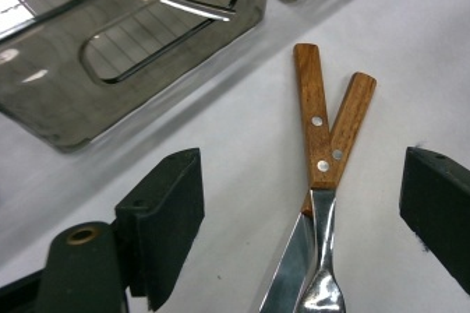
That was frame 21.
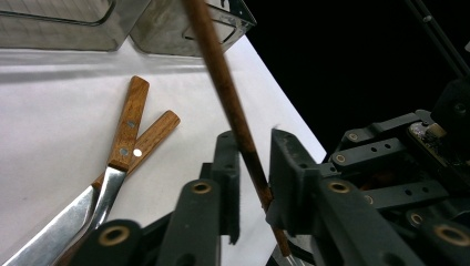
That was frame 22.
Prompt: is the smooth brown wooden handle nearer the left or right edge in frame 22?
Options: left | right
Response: left

